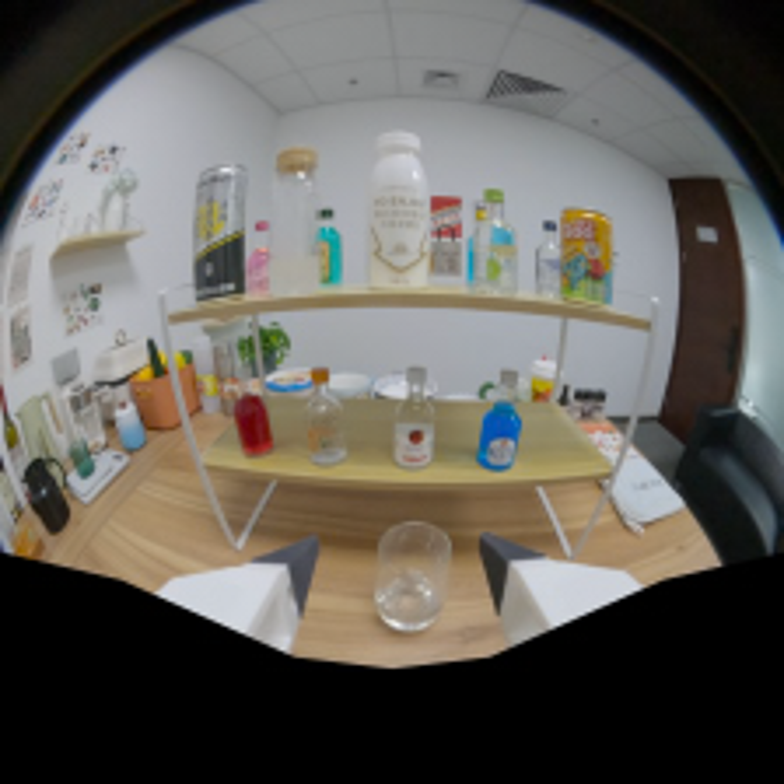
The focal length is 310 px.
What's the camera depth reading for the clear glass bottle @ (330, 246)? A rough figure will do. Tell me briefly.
Roughly 32 centimetres.
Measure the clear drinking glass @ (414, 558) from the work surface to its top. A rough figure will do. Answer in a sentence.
I'd say 13 centimetres.
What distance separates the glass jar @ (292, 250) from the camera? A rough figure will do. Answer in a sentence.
The depth is 23 centimetres.
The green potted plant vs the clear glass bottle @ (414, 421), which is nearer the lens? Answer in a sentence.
The clear glass bottle is closest.
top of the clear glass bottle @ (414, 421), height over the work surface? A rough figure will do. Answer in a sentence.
Its top is 24 centimetres up.
